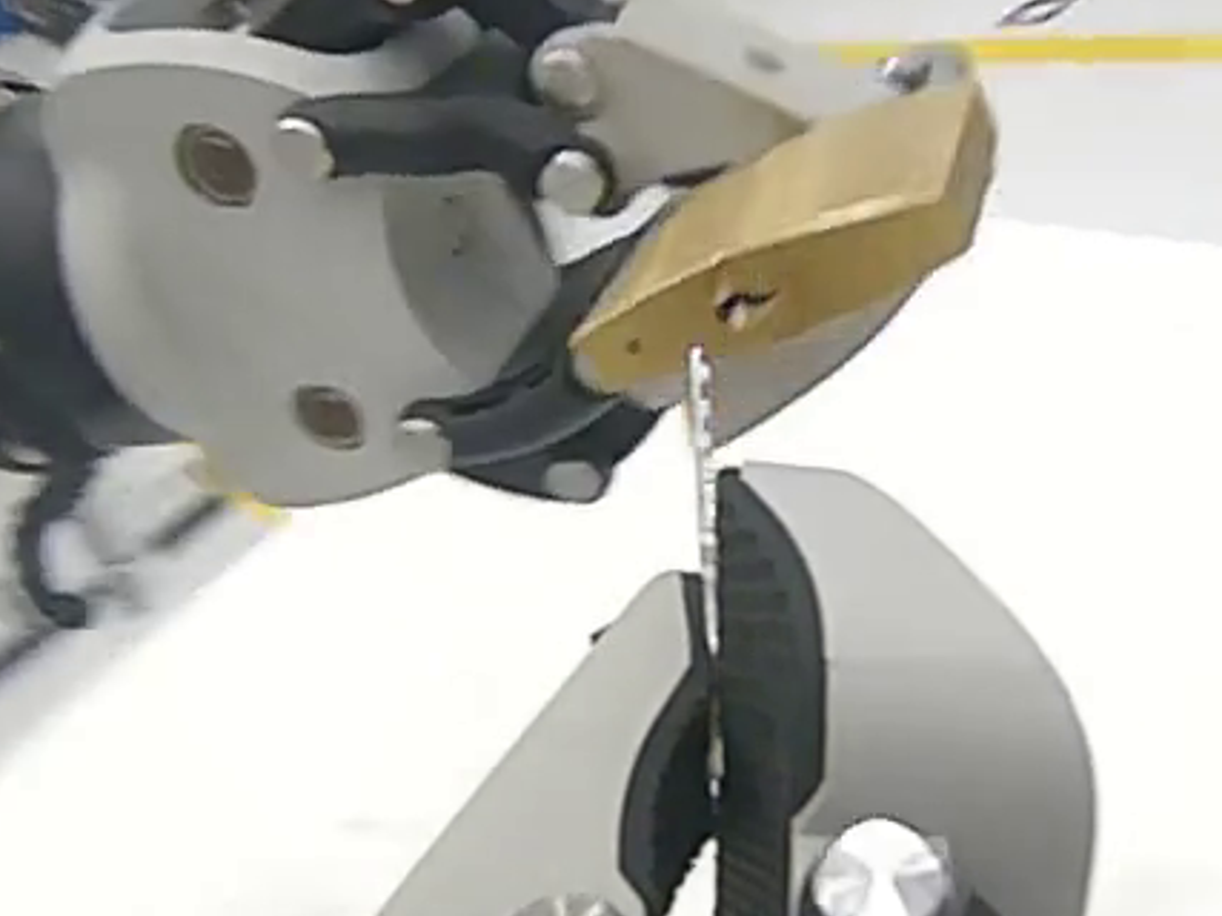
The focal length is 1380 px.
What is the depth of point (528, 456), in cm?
20.6
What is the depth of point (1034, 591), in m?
0.407
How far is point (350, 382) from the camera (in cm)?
20.6
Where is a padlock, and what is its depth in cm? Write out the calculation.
Pixel: (805, 233)
Endpoints: (580, 359), (996, 143)
Apparent size = sqrt((996 - 580)**2 + (359 - 143)**2) = 469 px
Physical size ~ 5.4 cm
Depth = focal length * physical size / apparent size = 1380 * 5.4 / 469 = 15.9 cm
